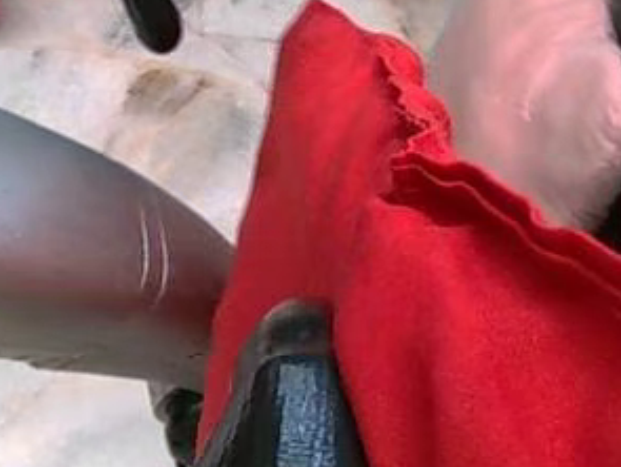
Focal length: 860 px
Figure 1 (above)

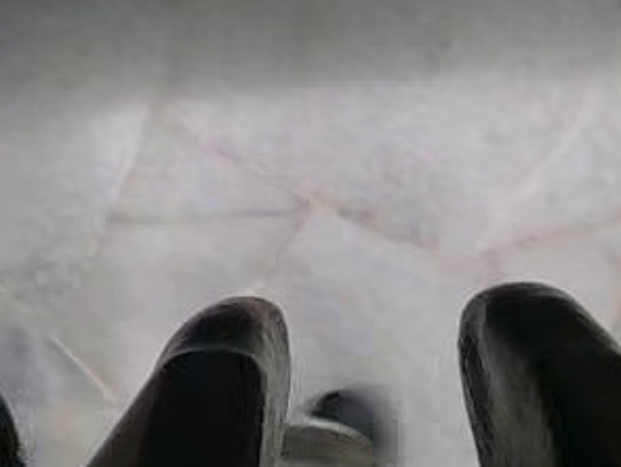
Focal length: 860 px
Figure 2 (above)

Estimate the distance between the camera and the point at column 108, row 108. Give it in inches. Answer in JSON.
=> {"answer_in": 25.6}
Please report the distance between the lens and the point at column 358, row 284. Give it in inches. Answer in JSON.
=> {"answer_in": 25.2}
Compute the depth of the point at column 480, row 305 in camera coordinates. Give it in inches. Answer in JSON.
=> {"answer_in": 3.8}
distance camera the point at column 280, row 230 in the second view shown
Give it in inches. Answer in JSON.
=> {"answer_in": 25.4}
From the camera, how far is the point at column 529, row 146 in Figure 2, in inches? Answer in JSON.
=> {"answer_in": 25.4}
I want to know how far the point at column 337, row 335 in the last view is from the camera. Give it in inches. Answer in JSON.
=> {"answer_in": 25.1}
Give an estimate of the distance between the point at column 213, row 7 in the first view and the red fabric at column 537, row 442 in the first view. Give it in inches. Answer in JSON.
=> {"answer_in": 50.3}
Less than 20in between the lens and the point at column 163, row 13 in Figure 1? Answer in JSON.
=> {"answer": true}
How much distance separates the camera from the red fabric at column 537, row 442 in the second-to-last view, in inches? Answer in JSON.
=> {"answer_in": 2.3}
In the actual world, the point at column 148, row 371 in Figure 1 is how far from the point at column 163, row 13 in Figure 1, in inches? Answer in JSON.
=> {"answer_in": 6.9}
